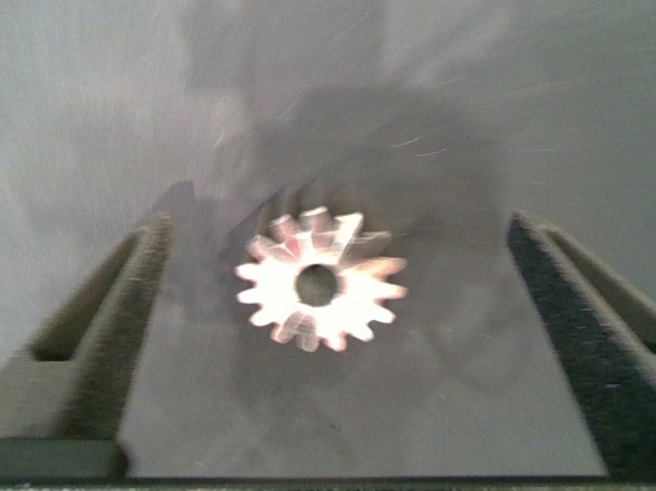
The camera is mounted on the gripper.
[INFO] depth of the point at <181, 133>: 6 in
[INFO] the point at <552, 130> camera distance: 6 in
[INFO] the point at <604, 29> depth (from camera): 5 in
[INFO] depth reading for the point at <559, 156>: 6 in
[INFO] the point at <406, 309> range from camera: 7 in
